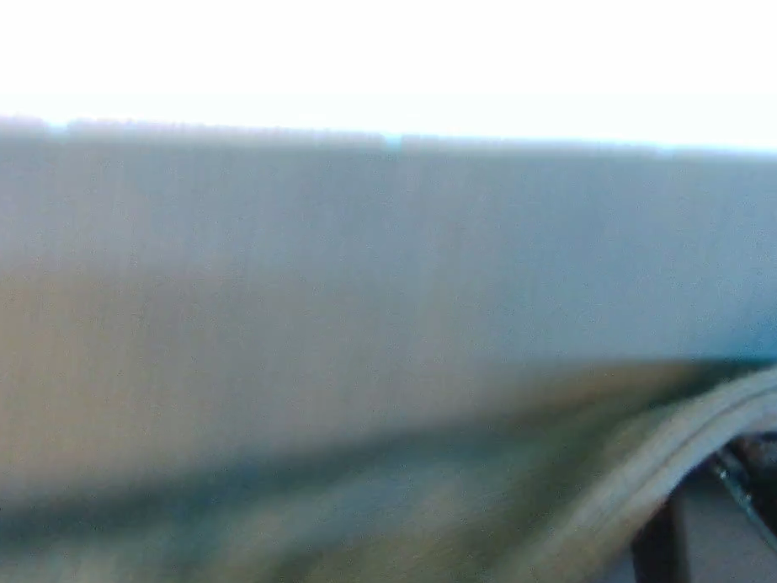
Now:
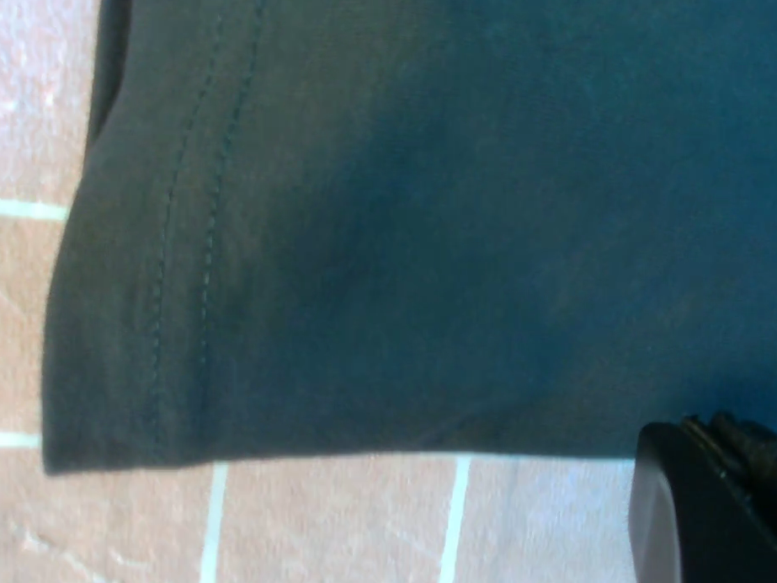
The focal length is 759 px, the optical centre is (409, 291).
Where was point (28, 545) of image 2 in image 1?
out of view
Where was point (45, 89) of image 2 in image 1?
out of view
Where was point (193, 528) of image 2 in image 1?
out of view
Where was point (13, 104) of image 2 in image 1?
out of view
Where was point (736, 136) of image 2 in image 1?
out of view
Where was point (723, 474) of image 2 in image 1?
on the gripper
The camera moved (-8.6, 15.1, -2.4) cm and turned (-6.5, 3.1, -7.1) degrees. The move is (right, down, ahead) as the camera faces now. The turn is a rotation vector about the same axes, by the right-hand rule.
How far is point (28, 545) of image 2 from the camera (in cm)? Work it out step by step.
Same point in image 1: out of view, so can't triangulate
Estimated depth: about 13.4 cm
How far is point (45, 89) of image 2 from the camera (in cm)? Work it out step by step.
Same point in image 1: out of view, so can't triangulate
Estimated depth: about 12.3 cm
